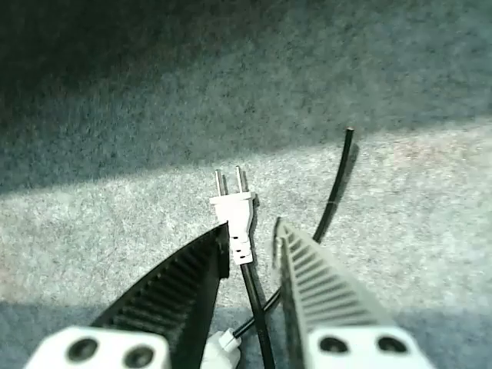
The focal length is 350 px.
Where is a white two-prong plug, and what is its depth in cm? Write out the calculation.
Location: (234, 207)
Opposite edges: (219, 222), (252, 208)
Size in the image = sqrt((252 - 219)^2 + (222 - 208)^2) = 36 px
Actual size: about 2.0 cm
Distance from the camera = focal length * actual size / size in the image = 350 * 2.0 / 36 = 19.4 cm
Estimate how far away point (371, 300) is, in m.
0.09
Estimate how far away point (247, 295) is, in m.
0.19
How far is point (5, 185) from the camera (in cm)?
24.2
